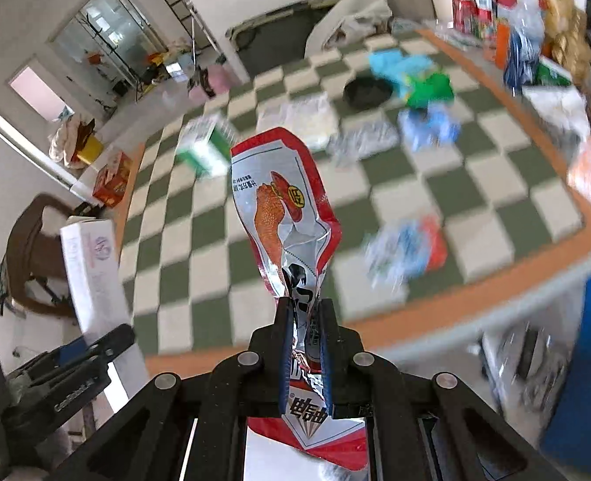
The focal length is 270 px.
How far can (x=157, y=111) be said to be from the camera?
264.4cm

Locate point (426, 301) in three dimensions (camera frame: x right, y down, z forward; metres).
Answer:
(0.152, 0.072, 0.282)

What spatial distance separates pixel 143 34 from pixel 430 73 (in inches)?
180.69

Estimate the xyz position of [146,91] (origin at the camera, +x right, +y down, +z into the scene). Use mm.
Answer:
(-2365, -2322, 3315)

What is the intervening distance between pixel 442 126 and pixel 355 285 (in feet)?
0.902

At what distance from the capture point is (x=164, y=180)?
56.0cm

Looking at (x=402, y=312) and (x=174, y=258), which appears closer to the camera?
(x=402, y=312)

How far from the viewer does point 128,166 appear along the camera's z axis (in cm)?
206.2

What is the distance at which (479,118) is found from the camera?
35.1 cm

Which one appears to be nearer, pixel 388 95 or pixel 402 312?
pixel 402 312

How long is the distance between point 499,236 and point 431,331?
151 mm

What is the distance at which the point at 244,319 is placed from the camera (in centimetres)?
35.4

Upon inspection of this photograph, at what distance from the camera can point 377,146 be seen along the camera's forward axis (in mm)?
395

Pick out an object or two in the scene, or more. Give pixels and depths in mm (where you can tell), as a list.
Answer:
- white box (92, 272)
- table (395, 184): 359 mm
- black bowl (368, 92): 448 mm
- brown chair (35, 246)

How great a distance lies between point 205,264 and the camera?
41.5 centimetres

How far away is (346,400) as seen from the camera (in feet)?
0.221

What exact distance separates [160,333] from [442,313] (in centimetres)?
41.7

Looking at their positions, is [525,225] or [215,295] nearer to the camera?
[525,225]
